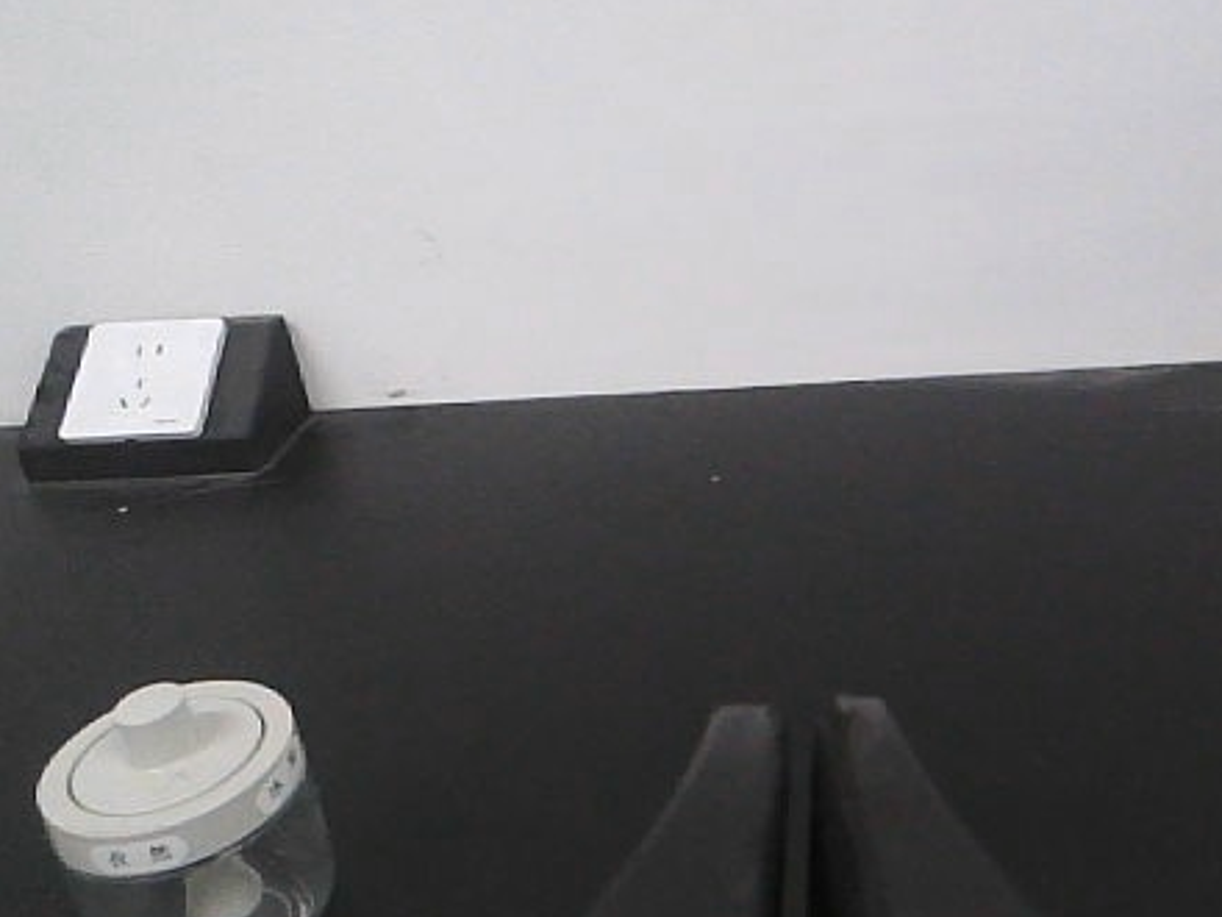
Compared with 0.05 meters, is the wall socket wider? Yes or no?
yes

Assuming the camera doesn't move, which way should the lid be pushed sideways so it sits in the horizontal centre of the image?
right

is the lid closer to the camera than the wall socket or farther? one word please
closer

